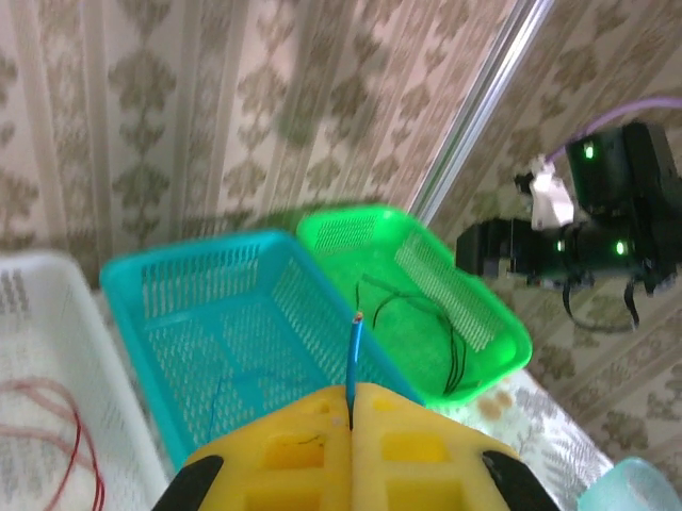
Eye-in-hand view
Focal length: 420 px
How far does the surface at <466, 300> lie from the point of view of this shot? 720 mm
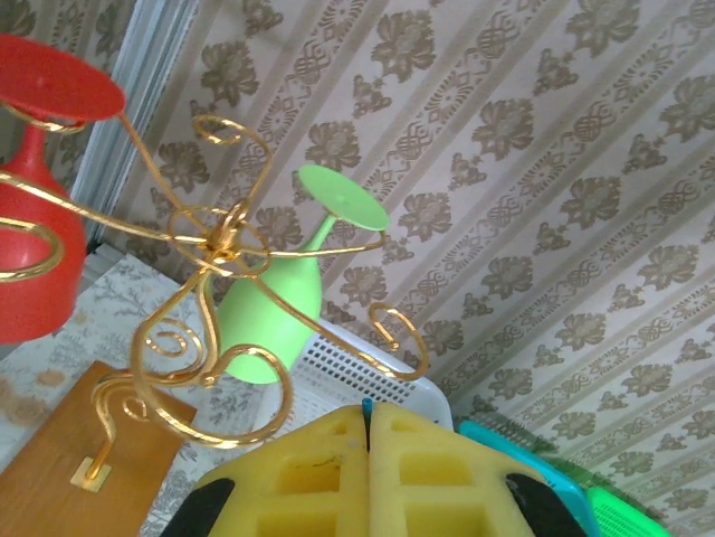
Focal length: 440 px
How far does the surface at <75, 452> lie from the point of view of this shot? 387 mm
